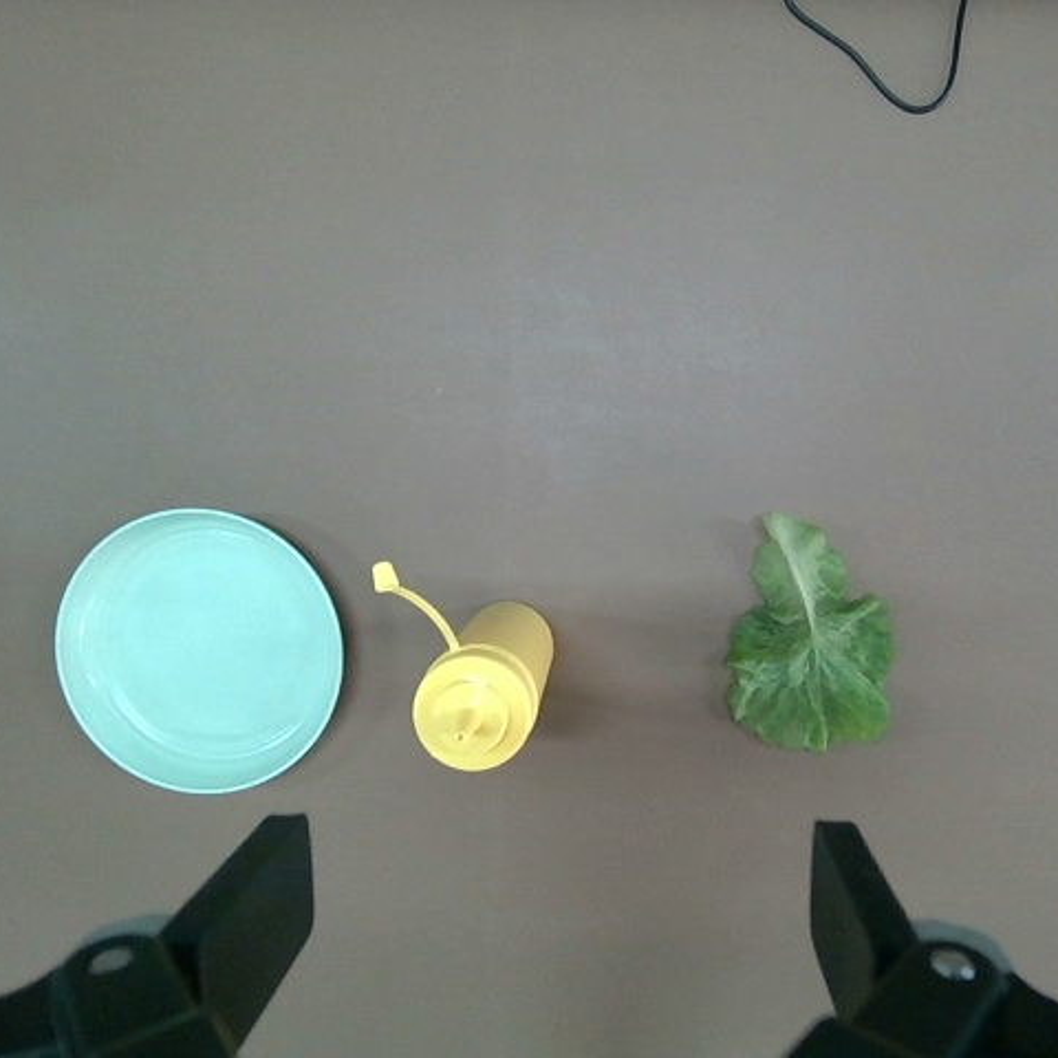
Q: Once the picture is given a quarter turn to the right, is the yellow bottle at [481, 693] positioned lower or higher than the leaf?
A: higher
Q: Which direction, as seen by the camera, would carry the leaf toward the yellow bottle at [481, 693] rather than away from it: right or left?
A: left
